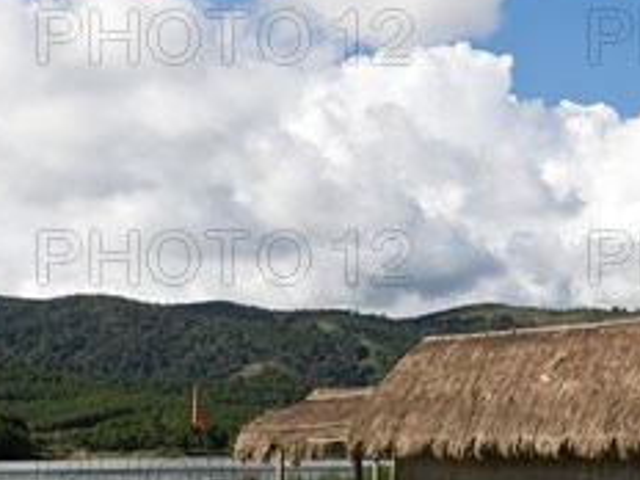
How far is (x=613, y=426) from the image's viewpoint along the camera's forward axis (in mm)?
27764

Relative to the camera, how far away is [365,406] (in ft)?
113

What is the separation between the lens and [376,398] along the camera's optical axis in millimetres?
34415

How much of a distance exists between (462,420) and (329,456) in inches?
217

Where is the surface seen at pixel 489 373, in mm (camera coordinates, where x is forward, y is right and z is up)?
(32258, 4340, -3442)

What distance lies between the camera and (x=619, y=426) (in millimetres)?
27672

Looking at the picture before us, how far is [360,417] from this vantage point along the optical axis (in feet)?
112

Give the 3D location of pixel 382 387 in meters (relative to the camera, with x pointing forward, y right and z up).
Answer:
(35.12, 1.73, -4.14)

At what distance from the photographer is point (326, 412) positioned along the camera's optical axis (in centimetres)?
3667

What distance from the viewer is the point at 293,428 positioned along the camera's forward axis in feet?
118

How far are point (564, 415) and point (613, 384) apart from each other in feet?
4.34

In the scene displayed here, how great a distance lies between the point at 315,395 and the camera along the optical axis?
3872 cm

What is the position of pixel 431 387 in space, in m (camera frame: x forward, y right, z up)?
(33.37, 2.96, -3.93)

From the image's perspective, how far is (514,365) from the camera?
105 ft
